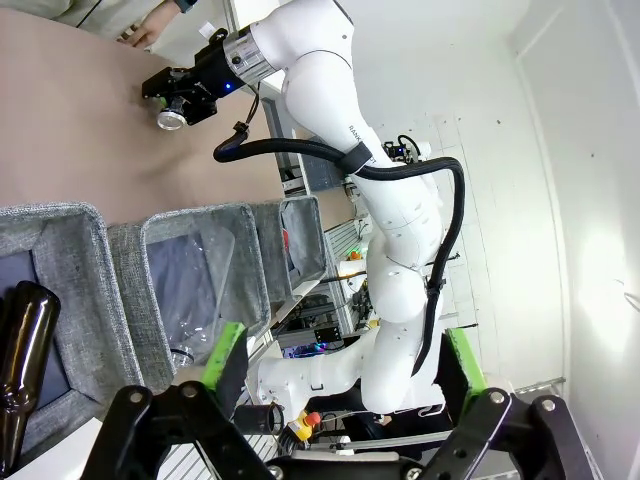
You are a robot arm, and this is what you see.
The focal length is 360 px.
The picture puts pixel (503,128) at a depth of 10.3 feet.
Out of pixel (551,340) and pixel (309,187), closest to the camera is pixel (309,187).
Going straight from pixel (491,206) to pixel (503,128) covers 2.7 feet.
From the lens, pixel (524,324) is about 11.0 feet away.
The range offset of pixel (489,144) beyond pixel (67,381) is 9.4 feet.
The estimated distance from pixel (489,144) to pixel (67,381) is 12.2 feet.
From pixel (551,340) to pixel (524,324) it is 1.4 feet.
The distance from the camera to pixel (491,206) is 10.8 feet.
